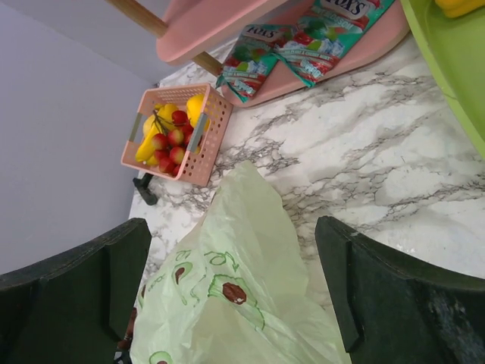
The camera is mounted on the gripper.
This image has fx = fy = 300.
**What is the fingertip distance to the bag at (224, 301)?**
It measures 4 inches.

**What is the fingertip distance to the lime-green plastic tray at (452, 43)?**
It measures 16 inches.

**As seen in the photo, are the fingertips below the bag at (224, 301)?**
No.

